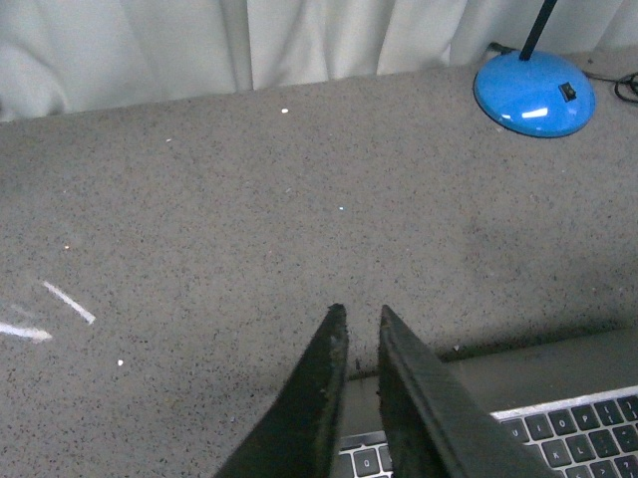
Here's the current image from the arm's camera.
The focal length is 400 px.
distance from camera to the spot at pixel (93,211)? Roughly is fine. Depth: 40 cm.
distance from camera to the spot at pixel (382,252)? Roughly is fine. Depth: 38 cm.
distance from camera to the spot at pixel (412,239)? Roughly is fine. Depth: 38 cm.
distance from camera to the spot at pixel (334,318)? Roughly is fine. Depth: 9 cm.
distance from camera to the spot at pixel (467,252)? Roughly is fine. Depth: 38 cm.
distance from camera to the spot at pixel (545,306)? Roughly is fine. Depth: 35 cm.
